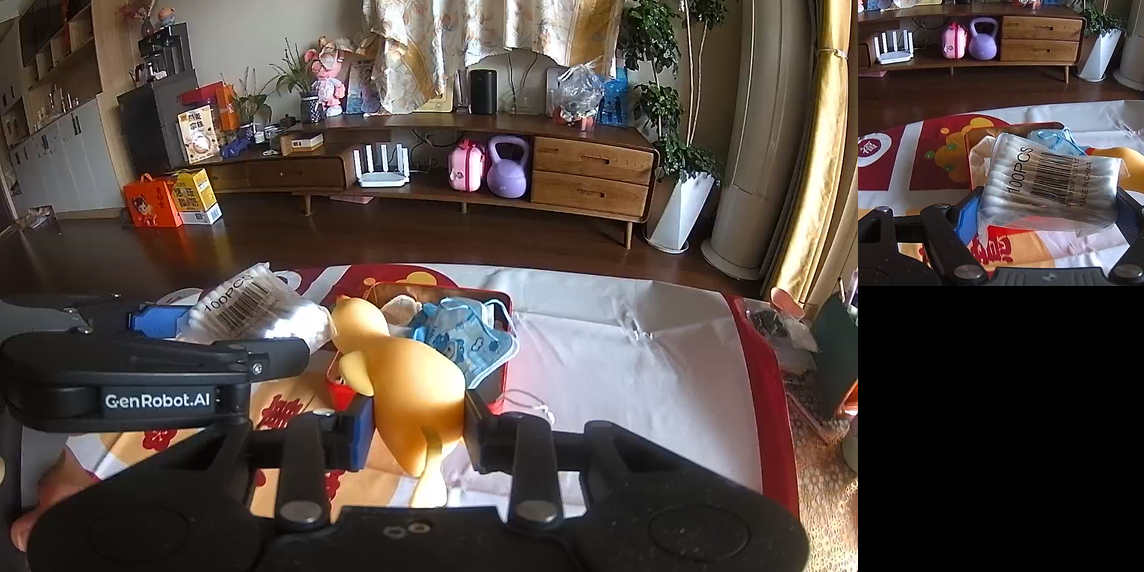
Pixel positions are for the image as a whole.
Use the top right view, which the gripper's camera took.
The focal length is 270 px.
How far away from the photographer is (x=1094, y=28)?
4.962ft

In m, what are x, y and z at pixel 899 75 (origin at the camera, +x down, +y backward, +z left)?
(-0.465, -1.808, 0.731)

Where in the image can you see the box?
[1012,129]

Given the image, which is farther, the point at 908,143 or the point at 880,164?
the point at 908,143

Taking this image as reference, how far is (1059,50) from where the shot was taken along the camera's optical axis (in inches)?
63.77

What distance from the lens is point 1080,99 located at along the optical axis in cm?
165.5

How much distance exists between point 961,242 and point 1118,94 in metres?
1.879

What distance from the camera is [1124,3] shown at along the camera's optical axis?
5.160 feet

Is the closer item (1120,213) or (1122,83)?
(1120,213)

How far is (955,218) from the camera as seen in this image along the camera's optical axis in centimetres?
10.4

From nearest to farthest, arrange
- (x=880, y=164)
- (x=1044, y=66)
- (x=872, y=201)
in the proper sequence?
(x=872, y=201)
(x=880, y=164)
(x=1044, y=66)

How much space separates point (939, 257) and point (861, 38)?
178.7 centimetres

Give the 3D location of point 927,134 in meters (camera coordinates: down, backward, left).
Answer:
(-0.017, -0.559, 0.154)

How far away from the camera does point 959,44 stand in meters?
1.571

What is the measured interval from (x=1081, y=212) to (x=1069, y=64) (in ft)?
5.616

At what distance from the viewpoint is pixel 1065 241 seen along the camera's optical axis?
371 millimetres

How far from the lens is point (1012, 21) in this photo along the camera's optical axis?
4.857 ft

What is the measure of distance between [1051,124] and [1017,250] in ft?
0.776
